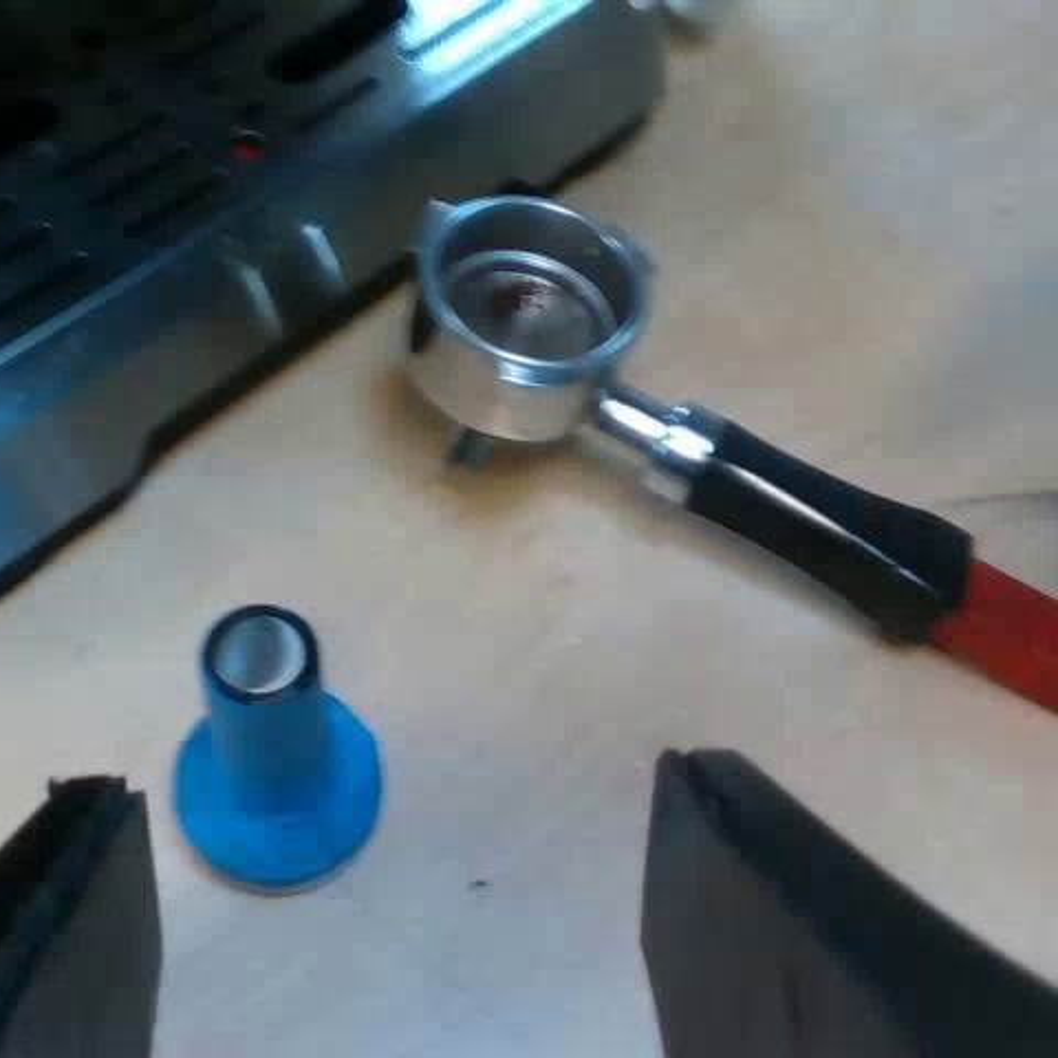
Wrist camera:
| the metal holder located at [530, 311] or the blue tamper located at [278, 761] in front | blue tamper |
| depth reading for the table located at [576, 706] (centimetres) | 34.5 |
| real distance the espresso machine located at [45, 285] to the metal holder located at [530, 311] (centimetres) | 12.8 |
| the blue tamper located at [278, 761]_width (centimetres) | 4.8 |
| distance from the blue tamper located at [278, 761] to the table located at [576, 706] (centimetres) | 9.6 |
